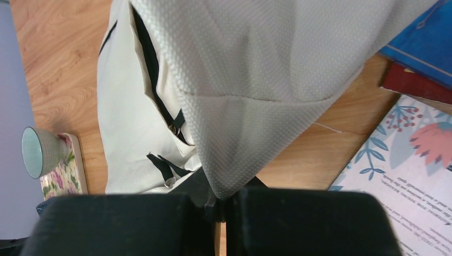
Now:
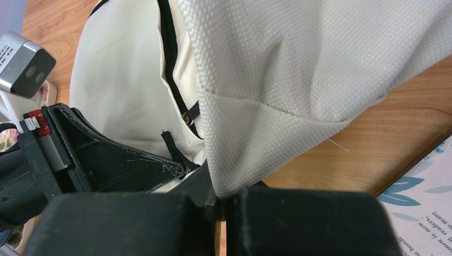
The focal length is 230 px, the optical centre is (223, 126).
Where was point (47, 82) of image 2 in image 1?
[66, 133]
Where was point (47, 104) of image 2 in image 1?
[74, 150]
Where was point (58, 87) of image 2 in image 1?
[77, 135]
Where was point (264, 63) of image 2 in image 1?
moved
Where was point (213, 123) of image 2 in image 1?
moved
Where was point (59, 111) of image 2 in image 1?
moved
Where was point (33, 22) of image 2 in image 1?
[35, 80]
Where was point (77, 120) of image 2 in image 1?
moved
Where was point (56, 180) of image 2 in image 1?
hidden
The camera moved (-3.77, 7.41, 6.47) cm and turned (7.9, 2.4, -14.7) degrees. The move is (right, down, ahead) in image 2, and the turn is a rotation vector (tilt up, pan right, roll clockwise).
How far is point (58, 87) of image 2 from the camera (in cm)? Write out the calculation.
Same point in image 1: (77, 135)
Lens distortion: small
With the camera's turn undone = (77, 135) rotated by (-7.9, -2.4, 14.7) degrees = (61, 127)
Shift in y = 127 - 87 = 40 px
Pixels from centre = 127 - 126 = 1 px
Depth = (focal length · move down - pixels from centre · move ahead) / shift = (230 · 7.41 - 1 · 6.47) / 40 = (1704.3 - 6.47) / 40 = 1697.83 / 40 = 42.4 cm
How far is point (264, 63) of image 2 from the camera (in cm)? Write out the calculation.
Same point in image 1: it moved, so can't triangulate
Depth by eye ≈ 7.2 cm
